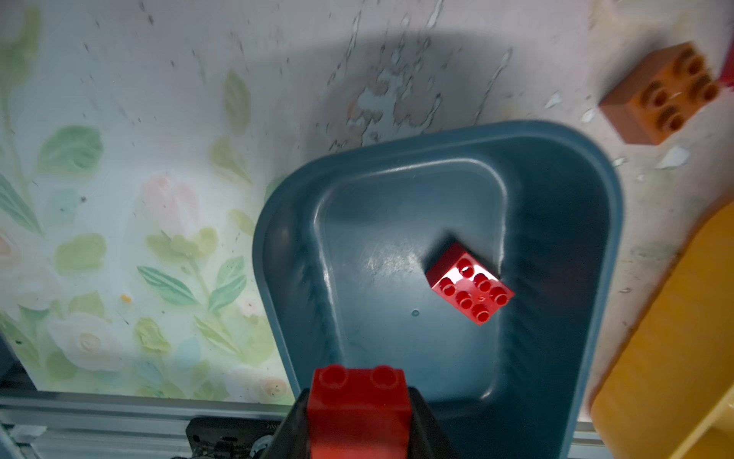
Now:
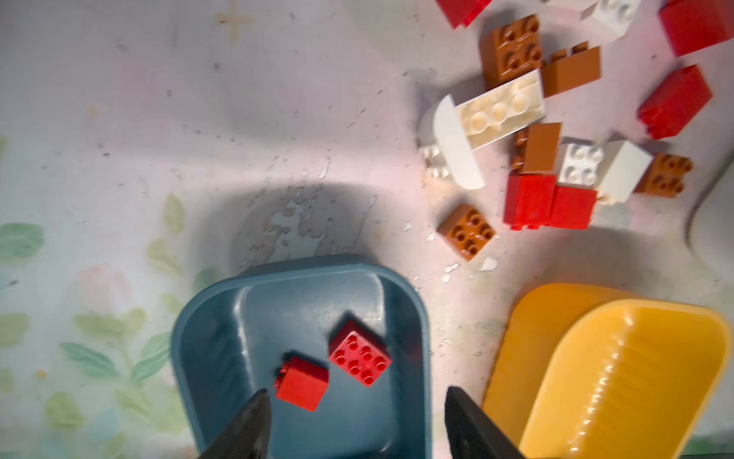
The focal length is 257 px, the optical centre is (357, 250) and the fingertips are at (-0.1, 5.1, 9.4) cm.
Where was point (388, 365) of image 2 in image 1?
[509, 299]
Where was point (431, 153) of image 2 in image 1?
out of view
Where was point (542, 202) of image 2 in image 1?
out of view
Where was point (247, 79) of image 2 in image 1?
out of view
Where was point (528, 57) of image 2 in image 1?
out of view
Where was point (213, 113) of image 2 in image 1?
out of view
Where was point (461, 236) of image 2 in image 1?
[660, 98]
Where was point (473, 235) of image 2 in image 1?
[680, 96]
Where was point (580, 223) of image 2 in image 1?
out of view
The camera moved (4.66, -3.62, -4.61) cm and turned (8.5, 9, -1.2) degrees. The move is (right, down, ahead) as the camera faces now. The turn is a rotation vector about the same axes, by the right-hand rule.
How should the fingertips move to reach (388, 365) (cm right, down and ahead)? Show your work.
Match in image 1: (509, 299)
Lens distortion: small
Corrected for the turn = (509, 299) rotated by (-8.5, -9, 1.2) degrees = (462, 337)
Disparity in x = 462 - 388 = 74 px
Pixels from centre = 462 - 357 = 105 px
Depth = (focal length · move right - pixels from centre · move ahead) / disparity = (257 · 4.66 - 105 · (-4.61)) / 74 = (1197.62 - (-484.05)) / 74 = 1681.67 / 74 = 22.7 cm
Right of the camera ≈ 2.8 cm
Down from the camera ≈ 9.4 cm
Offset = (right, down, depth) - fingertips = (2.8, 9.4, 22.7) - (-0.1, 5.1, 9.4) = (2.9, 4.3, 13.3) cm
Between the fingers? no
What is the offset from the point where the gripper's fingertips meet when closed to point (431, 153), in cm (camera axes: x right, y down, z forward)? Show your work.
Match in image 1: out of view, so can't triangulate
Depth by eye ≈ 19.0 cm
Right of the camera ≈ 5.5 cm
Down from the camera ≈ -6.7 cm
Offset = (right, down, depth) - fingertips = (5.5, -6.7, 19.0) - (-0.1, 5.1, 9.4) = (5.6, -11.8, 9.6) cm
Between the fingers? no
